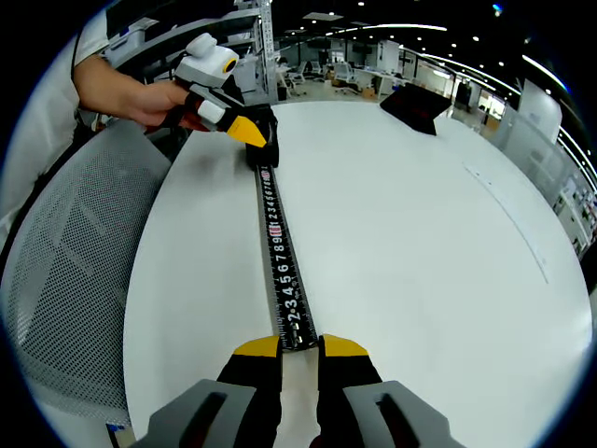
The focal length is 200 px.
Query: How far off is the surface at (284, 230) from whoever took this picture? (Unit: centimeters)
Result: Its depth is about 18.0 centimeters.
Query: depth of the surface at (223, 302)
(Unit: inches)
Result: I'd say 5.8 inches.
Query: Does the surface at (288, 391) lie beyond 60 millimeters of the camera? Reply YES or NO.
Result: YES
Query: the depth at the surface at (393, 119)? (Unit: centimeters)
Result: 39.8 centimeters or so.
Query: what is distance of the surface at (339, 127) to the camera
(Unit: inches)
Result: Looks like 13.5 inches.
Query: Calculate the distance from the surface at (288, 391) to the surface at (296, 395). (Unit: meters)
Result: roughly 0.006 meters
